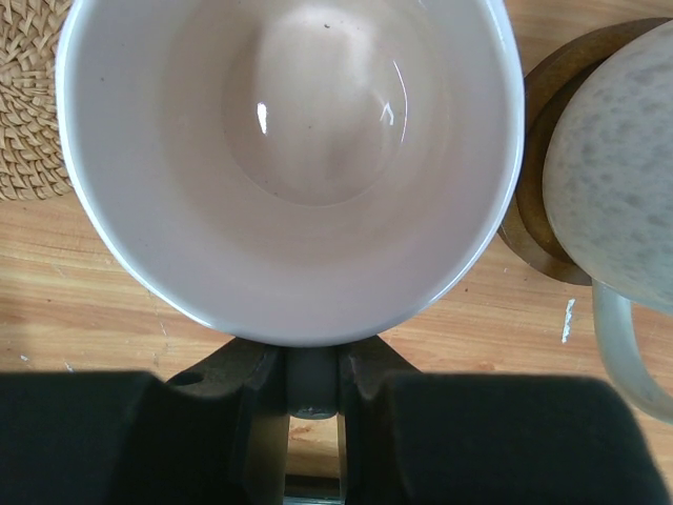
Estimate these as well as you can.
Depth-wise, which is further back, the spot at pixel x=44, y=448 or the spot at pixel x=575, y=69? the spot at pixel x=575, y=69
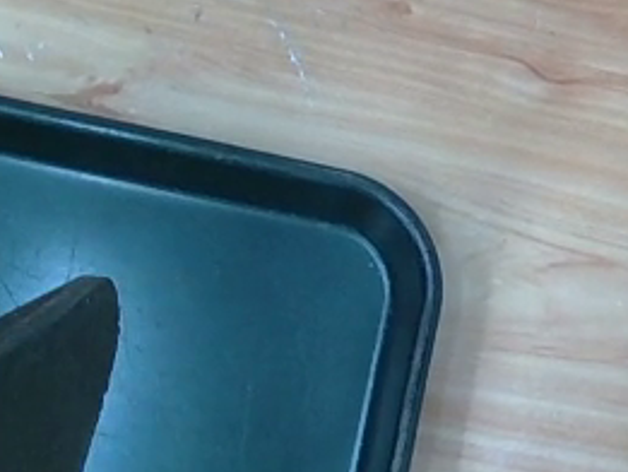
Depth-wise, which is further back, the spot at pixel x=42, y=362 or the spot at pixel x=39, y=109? the spot at pixel x=39, y=109
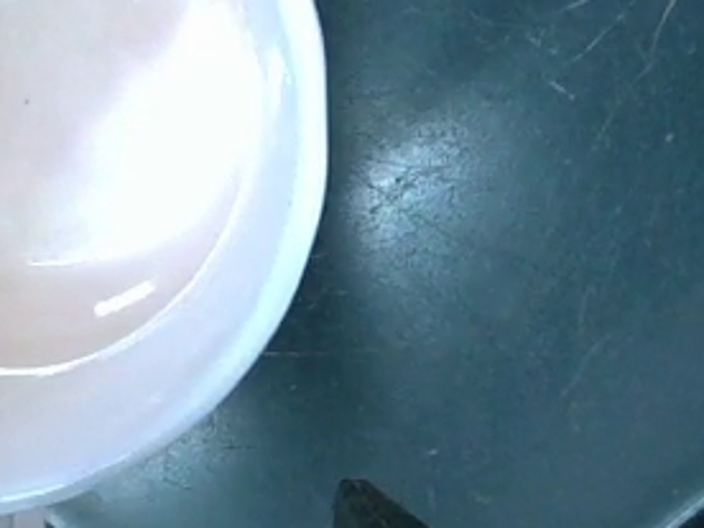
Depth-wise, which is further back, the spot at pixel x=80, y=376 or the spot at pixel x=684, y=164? the spot at pixel x=684, y=164
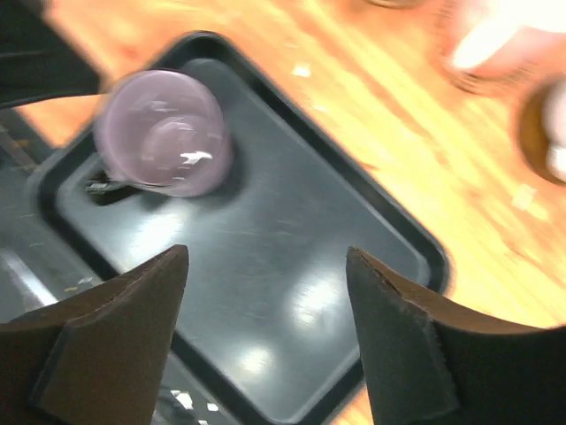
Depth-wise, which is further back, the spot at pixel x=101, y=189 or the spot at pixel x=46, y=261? the spot at pixel x=46, y=261
